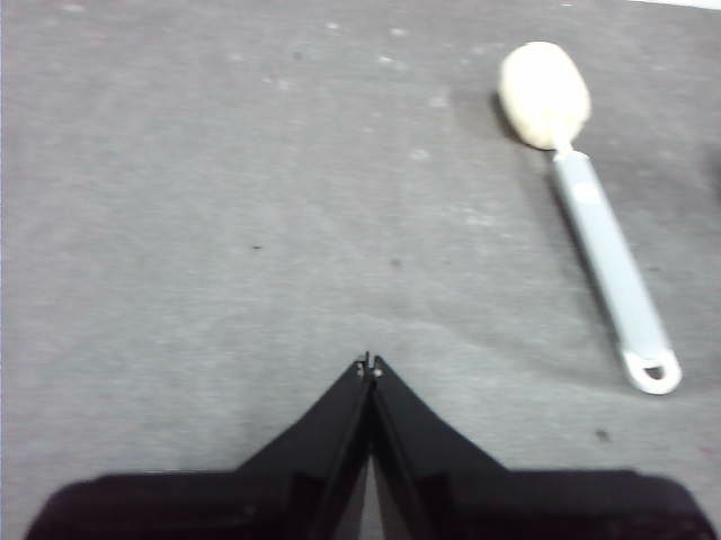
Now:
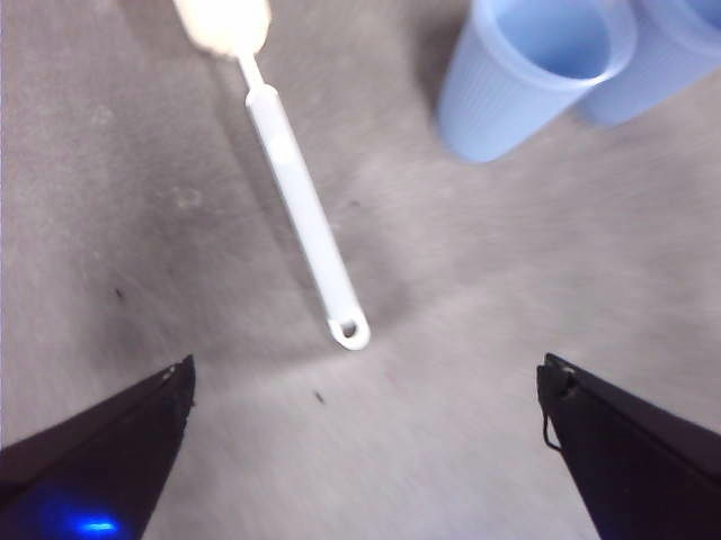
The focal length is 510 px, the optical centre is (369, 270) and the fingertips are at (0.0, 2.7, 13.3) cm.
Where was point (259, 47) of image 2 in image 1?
[572, 136]
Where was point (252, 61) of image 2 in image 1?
[565, 139]
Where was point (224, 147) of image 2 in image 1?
[520, 197]
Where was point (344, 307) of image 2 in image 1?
[649, 344]
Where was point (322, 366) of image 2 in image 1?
[611, 399]
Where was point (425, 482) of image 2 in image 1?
out of view
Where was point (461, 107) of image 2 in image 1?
out of view
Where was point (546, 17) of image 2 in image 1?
out of view
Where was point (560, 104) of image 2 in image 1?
out of view
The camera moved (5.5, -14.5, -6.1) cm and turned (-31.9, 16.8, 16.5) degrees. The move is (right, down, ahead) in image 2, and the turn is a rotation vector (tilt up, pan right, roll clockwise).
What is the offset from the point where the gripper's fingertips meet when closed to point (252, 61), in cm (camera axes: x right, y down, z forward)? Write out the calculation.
In image 1: (565, 139)
Lens distortion: small
Without the rotation = (565, 139) rotated by (31.9, -16.8, -16.5) degrees = (340, -289)
Parallax in y = -289 - 61 = -350 px
Pixels from centre = -289 - 270 = -559 px
Depth = (focal length * move down - pixels from centre * move ahead) / parallax = (510 * (-14.5) - (-559) * (-6.1)) / (-350) = (-7395 - 3409.9) / (-350) = -10804.9 / (-350) = 30.9 cm
Right of the camera = (x - centre x) * depth / focal length = (252 - 369) * 30.9 / 510 = -7.1 cm
Down from the camera = (y - centre y) * depth / focal length = (61 - 270) * 30.9 / 510 = -12.7 cm
From the fingertips = (right, down, depth) - fingertips = (-7.1, -12.7, 30.9) - (0.0, 2.7, 13.3) = (-7.1, -15.4, 17.6) cm
Between the fingers? no
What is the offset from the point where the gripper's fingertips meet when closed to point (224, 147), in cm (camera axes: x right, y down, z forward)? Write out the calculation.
In image 1: (520, 197)
Lens distortion: small
Without the rotation = (520, 197) rotated by (31.9, -16.8, -16.5) degrees = (303, -177)
Parallax in y = -177 - 147 = -324 px
Pixels from centre = -177 - 270 = -447 px
Depth = (focal length * move down - pixels from centre * move ahead) / parallax = (510 * (-14.5) - (-447) * (-6.1)) / (-324) = (-7395 - 2726.7) / (-324) = -10121.7 / (-324) = 31.2 cm
Right of the camera = (x - centre x) * depth / focal length = (224 - 369) * 31.2 / 510 = -8.9 cm
Down from the camera = (y - centre y) * depth / focal length = (147 - 270) * 31.2 / 510 = -7.5 cm
From the fingertips = (right, down, depth) - fingertips = (-8.9, -7.5, 31.2) - (0.0, 2.7, 13.3) = (-8.9, -10.2, 17.9) cm
Between the fingers? no
